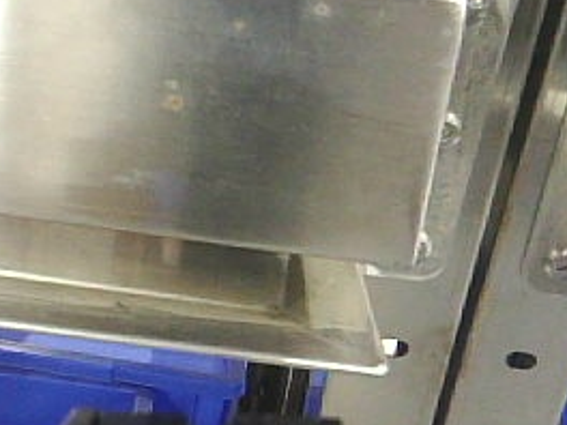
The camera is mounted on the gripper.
(1) For this image, determine the depth of the spot at 501,78. Measure in inches. Number only.
Solution: 16.0
(2) How much depth separates the spot at 327,260 from the spot at 529,110 in inches? Number only.
Solution: 4.6
(3) Find the depth of the spot at 93,99. Measure in inches. Number only.
Solution: 10.1
(4) Distance of the spot at 172,224 from the lens in inches? Number only.
Solution: 10.6
(5) what is distance of the spot at 329,18 to the camera
Measure in inches. Number only.
Solution: 10.0
(6) Give an estimate of the distance between the spot at 93,99 and the spot at 172,224. Measure in inches. Number only.
Solution: 1.5
(7) The spot at 1,65 is how far from the camera in inches? Number only.
Solution: 9.9
